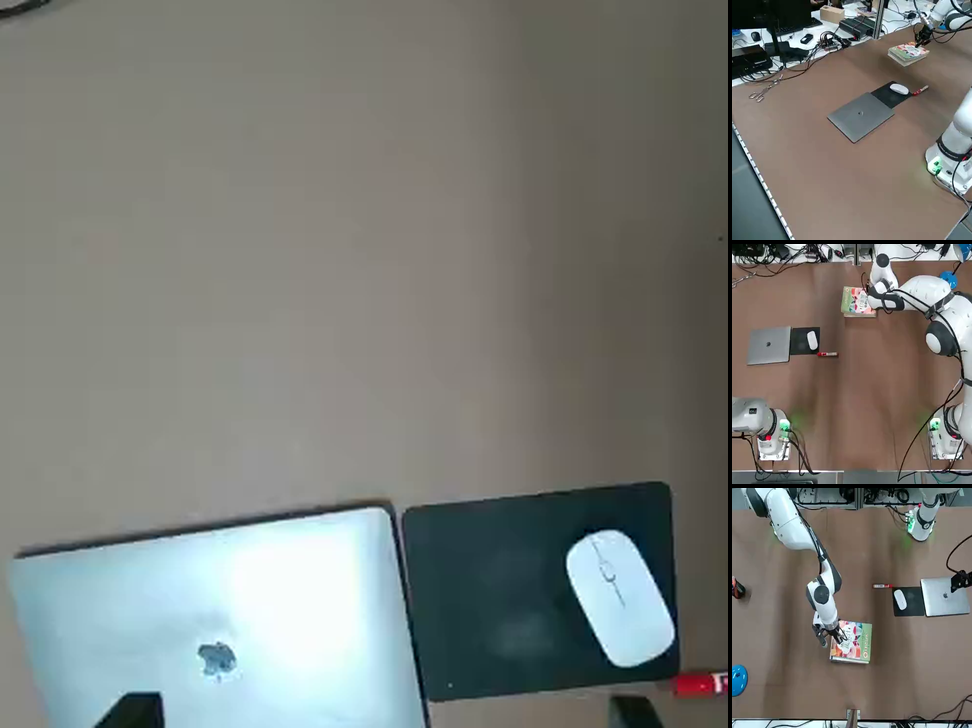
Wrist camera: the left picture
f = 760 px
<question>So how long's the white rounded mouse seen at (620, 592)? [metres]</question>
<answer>I'd say 0.112 metres.</answer>
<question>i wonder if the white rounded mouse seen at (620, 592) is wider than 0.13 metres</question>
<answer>No.</answer>
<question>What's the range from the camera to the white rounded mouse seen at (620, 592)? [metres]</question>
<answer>I'd say 0.567 metres.</answer>
